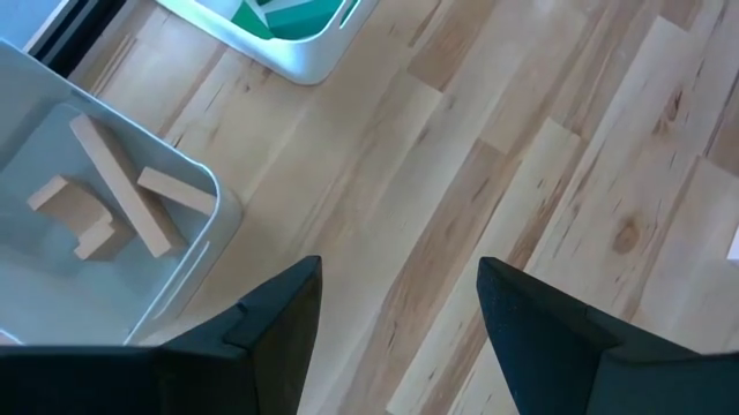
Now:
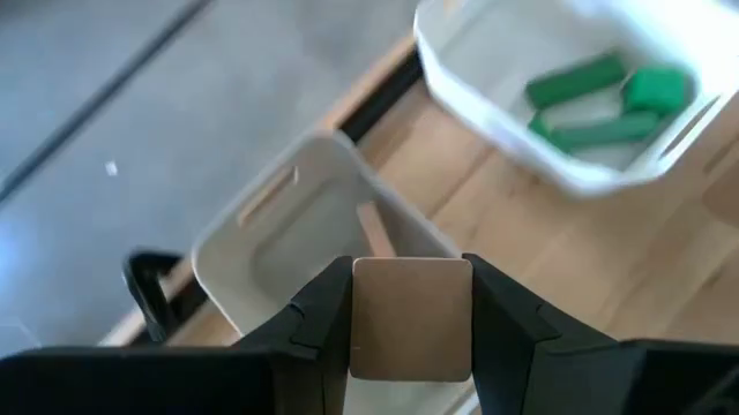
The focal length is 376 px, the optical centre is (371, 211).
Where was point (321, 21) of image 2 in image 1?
out of view
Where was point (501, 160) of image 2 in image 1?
[234, 57]
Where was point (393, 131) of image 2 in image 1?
[119, 42]
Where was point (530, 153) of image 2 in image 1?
[244, 44]
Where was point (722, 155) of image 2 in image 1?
[422, 28]
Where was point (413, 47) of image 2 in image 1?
out of view
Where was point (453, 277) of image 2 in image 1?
moved
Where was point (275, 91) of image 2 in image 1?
hidden
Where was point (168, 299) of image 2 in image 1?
out of view
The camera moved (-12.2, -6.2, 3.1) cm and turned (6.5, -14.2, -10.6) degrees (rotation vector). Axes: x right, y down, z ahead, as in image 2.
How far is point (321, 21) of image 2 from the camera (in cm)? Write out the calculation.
Same point in image 1: out of view, so can't triangulate
Estimated depth ≈ 120.4 cm
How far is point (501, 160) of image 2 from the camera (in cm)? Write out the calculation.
Same point in image 1: (234, 57)
Lens distortion: small
Corrected for the turn = (234, 57) rotated by (-6.5, 14.2, 10.6) degrees = (359, 98)
Disparity in x = 359 - 501 = -142 px
Pixels from centre = 359 - 371 = -12 px
Depth = (focal length * move right - pixels from centre * move ahead) / disparity = (376 * (-12.2) - (-12) * 3.1) / (-142) = (-4587.2 - (-37.2)) / (-142) = -4550 / (-142) = 32.0 cm
